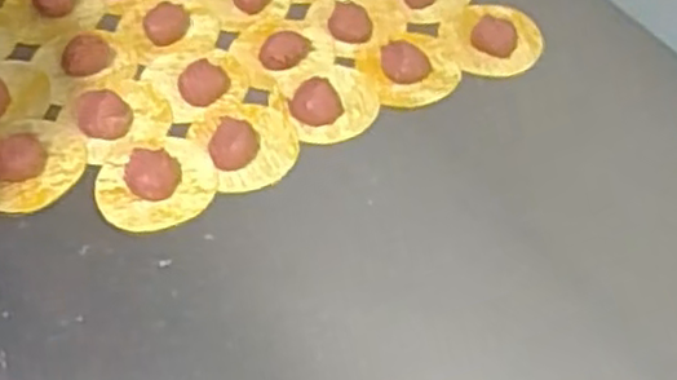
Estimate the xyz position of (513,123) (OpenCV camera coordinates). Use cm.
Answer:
(13.0, -4.9, 67.3)

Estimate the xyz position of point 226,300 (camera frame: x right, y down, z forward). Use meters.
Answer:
(-0.072, 0.072, 0.586)

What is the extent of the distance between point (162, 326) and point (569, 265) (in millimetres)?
270

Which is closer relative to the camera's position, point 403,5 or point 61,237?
point 61,237

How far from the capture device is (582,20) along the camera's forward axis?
75.8cm

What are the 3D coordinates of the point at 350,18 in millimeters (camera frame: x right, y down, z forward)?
(10, -138, 734)

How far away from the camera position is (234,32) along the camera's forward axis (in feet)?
2.452

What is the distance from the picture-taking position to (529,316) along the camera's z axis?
0.581 m

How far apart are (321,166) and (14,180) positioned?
0.711 ft

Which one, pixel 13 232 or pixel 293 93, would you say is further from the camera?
pixel 293 93

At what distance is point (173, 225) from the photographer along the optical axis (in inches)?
24.50

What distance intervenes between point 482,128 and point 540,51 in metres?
0.103

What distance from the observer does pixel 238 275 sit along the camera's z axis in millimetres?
596

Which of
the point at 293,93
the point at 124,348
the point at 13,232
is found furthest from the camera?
the point at 293,93

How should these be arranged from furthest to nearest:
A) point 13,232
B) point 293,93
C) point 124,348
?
1. point 293,93
2. point 13,232
3. point 124,348

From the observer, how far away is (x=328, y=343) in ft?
1.853

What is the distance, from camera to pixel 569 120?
66.6cm

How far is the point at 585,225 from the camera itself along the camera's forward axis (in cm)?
62.1

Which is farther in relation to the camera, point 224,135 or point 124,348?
point 224,135

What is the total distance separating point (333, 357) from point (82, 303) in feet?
0.547

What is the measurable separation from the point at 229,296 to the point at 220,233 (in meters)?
0.052

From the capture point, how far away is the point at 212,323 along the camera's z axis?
1.880 ft

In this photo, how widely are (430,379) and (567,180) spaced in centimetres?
18.6
